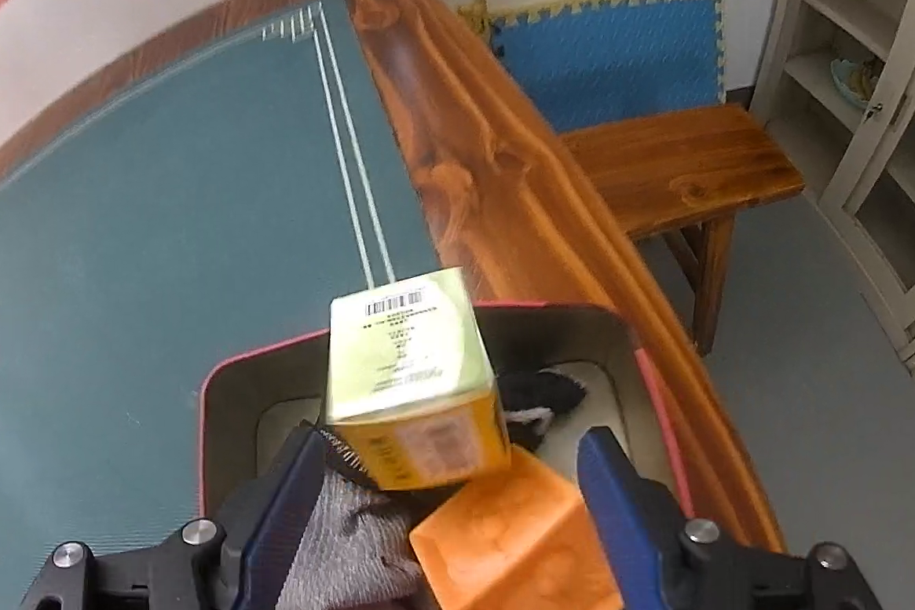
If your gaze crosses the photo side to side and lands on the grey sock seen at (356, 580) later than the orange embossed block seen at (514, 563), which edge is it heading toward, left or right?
Left
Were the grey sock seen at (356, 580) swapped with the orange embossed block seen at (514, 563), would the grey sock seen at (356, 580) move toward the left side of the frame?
No
